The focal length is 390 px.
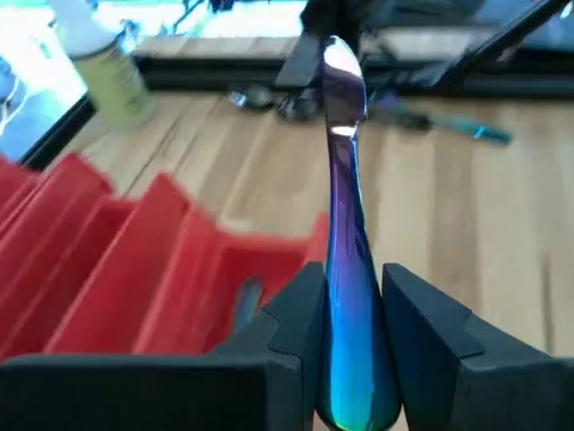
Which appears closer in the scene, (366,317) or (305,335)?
(305,335)

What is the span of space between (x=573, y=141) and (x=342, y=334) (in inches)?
17.95

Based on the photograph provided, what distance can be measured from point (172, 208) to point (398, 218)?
216 millimetres

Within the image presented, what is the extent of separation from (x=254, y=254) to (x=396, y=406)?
0.256m

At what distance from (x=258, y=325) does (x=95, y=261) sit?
0.367 metres

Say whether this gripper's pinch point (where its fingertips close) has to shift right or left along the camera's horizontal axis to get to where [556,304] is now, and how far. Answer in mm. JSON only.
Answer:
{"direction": "right", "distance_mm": 202}

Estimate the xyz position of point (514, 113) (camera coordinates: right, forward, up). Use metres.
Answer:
(0.277, 0.451, 0.125)

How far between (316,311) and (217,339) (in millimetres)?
262

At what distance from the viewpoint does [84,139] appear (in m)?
0.561

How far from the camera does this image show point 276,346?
62 mm

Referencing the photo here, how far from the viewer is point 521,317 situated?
29.7 centimetres

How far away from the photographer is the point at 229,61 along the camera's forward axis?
0.601 m

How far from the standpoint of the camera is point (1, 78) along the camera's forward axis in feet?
9.788

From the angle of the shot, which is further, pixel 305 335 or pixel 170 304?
pixel 170 304

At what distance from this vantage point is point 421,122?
465 mm

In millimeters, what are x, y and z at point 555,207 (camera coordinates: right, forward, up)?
(261, 357, 8)

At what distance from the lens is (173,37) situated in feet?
2.383

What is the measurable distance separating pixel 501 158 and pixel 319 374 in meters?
0.411

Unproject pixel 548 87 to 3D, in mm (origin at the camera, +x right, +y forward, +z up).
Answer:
(318, 447, 155)

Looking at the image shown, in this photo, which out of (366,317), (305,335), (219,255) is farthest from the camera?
(219,255)

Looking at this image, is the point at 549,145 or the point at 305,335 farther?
the point at 549,145

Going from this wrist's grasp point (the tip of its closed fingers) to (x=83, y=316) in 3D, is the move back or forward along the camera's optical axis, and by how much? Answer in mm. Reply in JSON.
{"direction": "forward", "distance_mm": 157}

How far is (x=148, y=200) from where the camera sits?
320 mm

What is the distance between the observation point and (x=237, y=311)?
1.117 ft

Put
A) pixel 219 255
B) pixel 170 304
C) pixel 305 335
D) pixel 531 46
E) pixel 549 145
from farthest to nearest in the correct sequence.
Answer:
pixel 531 46, pixel 549 145, pixel 219 255, pixel 170 304, pixel 305 335

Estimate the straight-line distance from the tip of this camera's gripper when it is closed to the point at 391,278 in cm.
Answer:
1.7

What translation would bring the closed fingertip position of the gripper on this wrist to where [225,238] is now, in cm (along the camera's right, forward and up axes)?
(-7.0, 22.5, 0.0)
